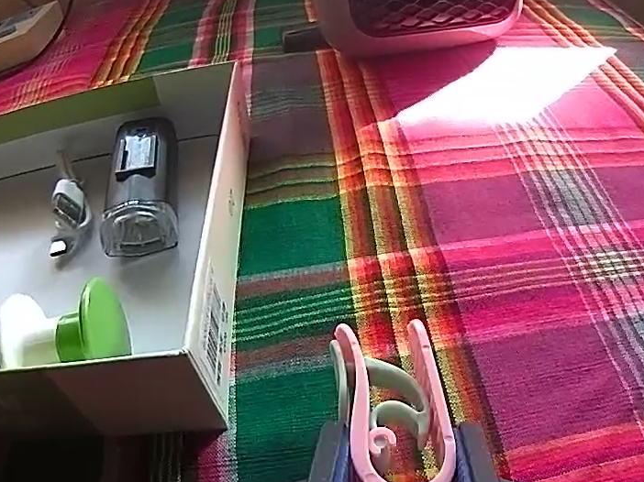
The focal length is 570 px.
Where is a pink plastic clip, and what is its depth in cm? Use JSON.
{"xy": [371, 438], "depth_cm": 11.6}
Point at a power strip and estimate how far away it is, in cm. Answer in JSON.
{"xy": [19, 37], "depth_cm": 32.5}
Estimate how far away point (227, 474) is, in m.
0.134
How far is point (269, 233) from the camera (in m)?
0.193
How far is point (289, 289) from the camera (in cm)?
17.6
